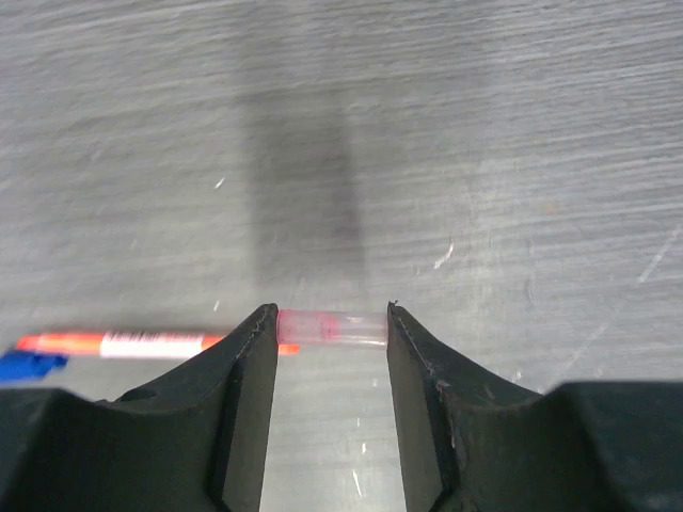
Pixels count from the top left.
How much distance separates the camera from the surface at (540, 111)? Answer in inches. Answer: 6.4 in
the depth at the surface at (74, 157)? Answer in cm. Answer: 17.7 cm
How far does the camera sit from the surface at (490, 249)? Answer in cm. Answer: 18.2 cm
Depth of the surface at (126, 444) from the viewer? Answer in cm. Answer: 3.3 cm
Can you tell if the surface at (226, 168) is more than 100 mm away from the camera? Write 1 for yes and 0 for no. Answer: 1
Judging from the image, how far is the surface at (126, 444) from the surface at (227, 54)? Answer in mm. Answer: 161 mm
